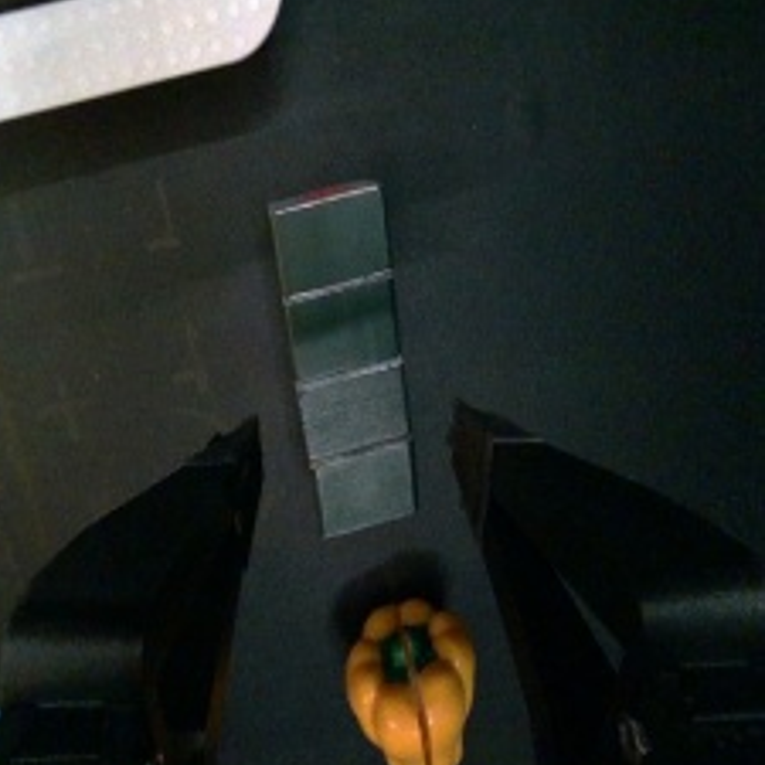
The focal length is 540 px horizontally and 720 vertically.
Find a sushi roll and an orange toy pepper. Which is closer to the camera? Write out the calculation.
Sushi roll: at (341, 355), depth ≈ 17.7 cm
Orange toy pepper: at (406, 688), depth ≈ 20.7 cm
Compare the depths: 17.7 < 20.7
Closer to the camera: sushi roll
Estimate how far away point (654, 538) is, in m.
0.080
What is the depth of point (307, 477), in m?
0.225
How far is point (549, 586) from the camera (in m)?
0.114
